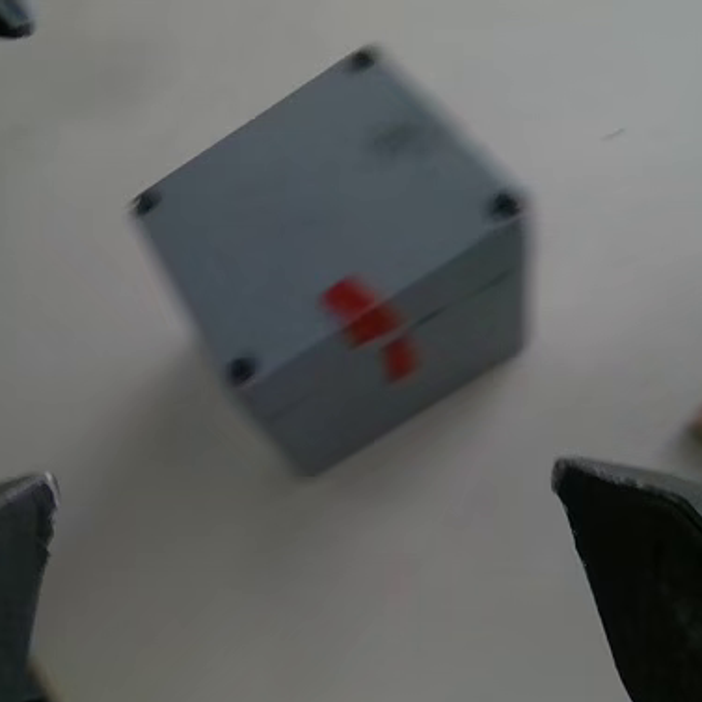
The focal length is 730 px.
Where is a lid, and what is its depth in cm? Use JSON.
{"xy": [319, 187], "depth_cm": 17.2}
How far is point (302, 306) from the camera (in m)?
0.160
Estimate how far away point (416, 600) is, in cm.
18.3
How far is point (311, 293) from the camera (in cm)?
16.0
